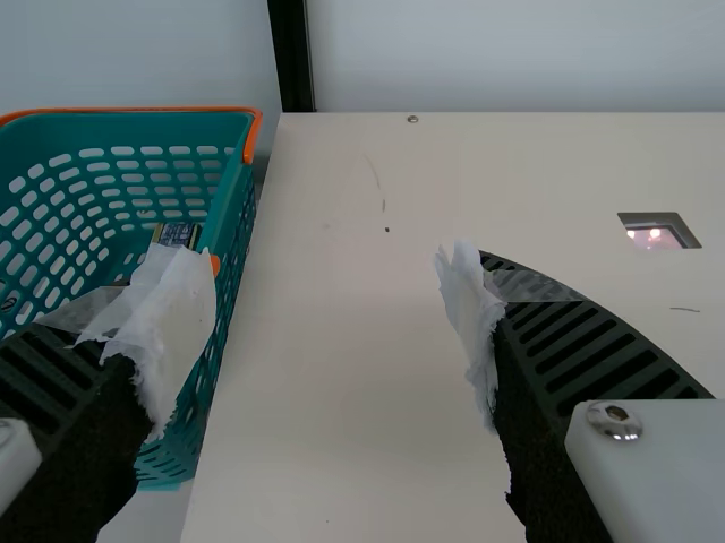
What's the depth to point (246, 43)? Answer: Approx. 54.5 centimetres.
What's the depth to point (614, 91)? Answer: Approx. 57.6 centimetres.
What's the depth to point (218, 431)? Answer: Approx. 30.3 centimetres.
What's the depth to point (377, 270)? Answer: Approx. 39.3 centimetres.
What's the depth to point (244, 522)? Answer: Approx. 26.7 centimetres.
What's the depth to point (102, 407)? Answer: Approx. 8.1 centimetres.
Distance from point (218, 431) to point (102, 407)? Answer: Approx. 24.5 centimetres.
